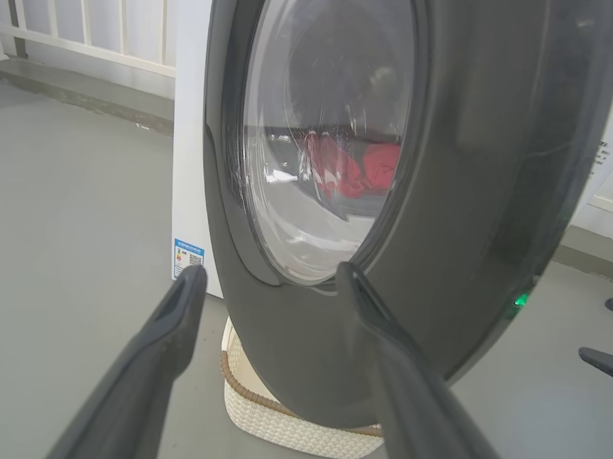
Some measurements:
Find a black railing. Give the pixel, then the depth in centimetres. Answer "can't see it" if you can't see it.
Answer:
can't see it
Point to a white railing, then give the depth in centimetres. Answer "can't see it" if you can't see it.
Answer:
(80, 23), 106 centimetres
Tell me the distance between the camera and point (296, 452). No need to be exact.
Answer:
roughly 50 centimetres
How long would a straight line from point (67, 182) to point (91, 71) be? No need to be exact.
Answer:
roughly 61 centimetres
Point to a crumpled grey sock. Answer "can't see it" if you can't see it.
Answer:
can't see it
